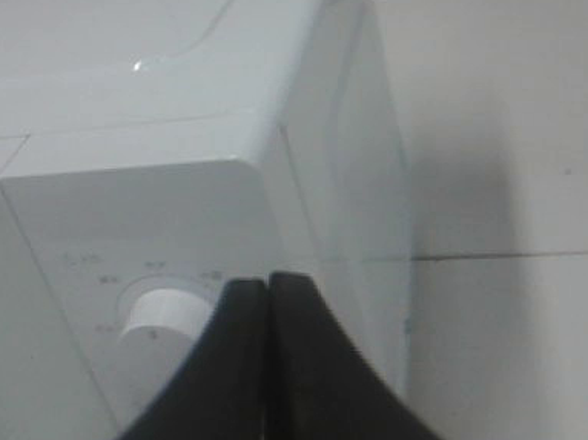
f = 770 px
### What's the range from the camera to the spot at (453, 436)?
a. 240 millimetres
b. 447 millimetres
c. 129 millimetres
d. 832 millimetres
b

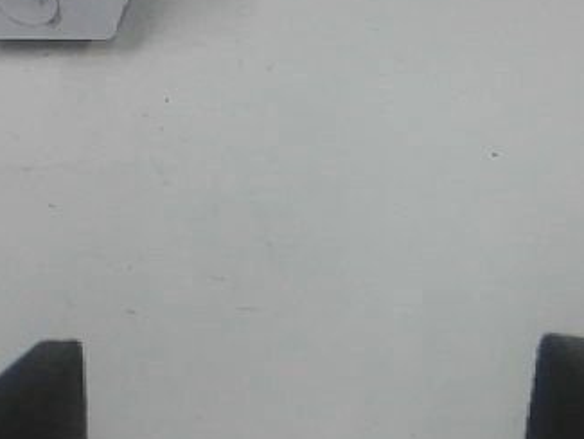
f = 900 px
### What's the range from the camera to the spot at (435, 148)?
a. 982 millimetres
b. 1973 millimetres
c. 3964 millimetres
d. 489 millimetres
d

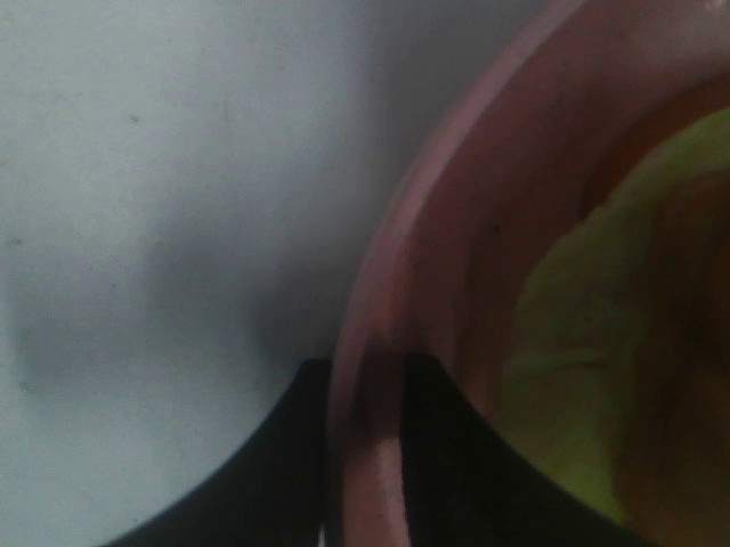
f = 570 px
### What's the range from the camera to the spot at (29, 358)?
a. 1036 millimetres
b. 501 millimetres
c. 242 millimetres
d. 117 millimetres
d

